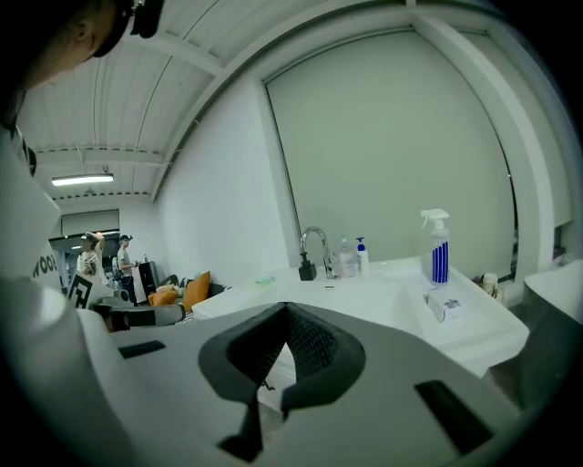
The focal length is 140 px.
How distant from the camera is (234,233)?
105.1 cm

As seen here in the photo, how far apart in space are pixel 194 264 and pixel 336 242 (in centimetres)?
178.8

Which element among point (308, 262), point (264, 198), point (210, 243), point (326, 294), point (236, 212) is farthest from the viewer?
point (210, 243)

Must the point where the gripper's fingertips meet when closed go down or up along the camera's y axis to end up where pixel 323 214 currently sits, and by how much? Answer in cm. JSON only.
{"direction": "up", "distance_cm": 18.8}

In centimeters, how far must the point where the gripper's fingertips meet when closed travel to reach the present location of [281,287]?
65.2

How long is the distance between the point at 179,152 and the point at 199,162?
938 millimetres

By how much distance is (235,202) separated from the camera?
100.3 cm

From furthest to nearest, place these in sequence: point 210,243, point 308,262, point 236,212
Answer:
point 210,243 > point 236,212 > point 308,262

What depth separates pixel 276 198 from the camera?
817mm

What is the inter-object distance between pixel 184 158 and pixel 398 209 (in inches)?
97.94

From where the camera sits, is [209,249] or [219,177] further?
[209,249]

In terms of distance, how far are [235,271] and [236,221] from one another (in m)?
0.43

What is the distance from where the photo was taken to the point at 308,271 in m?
0.64

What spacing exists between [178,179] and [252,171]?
1.75 meters

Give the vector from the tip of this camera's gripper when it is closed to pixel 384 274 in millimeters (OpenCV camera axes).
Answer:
(427, 112, 406)

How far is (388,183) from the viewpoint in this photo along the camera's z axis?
634 millimetres

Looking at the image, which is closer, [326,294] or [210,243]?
[326,294]

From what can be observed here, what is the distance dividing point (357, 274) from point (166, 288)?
2.37 m

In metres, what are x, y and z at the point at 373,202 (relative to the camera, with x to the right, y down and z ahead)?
(0.485, -0.187, 0.691)

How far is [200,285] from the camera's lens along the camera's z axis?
4.102 feet

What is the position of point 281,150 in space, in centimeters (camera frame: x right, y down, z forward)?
(-4.5, -64.6, 94.6)

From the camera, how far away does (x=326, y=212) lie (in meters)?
0.84

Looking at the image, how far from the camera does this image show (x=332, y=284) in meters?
0.57

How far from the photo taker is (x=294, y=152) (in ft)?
2.94

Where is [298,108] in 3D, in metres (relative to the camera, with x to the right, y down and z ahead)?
(0.080, -0.963, 0.822)

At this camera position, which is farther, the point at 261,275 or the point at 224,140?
the point at 224,140

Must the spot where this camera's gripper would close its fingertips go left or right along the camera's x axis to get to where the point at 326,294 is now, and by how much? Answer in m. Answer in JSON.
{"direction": "right", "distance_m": 0.181}
